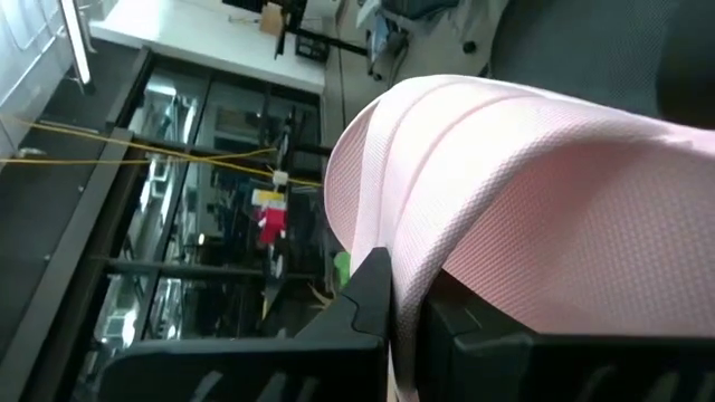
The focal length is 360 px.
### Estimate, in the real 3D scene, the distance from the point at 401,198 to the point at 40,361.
3.77 m

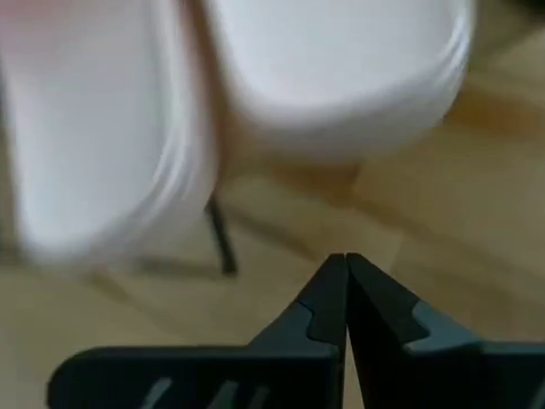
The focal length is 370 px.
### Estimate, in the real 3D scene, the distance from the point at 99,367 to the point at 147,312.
0.32 m

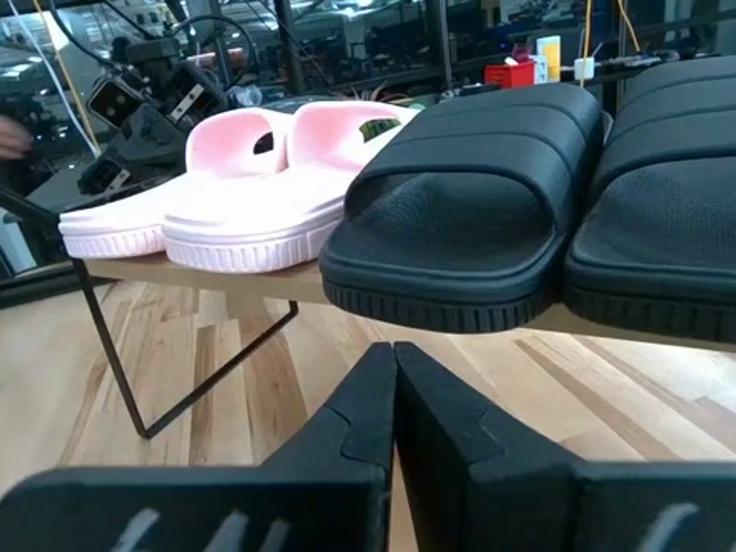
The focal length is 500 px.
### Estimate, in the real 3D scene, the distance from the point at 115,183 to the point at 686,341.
0.57 m

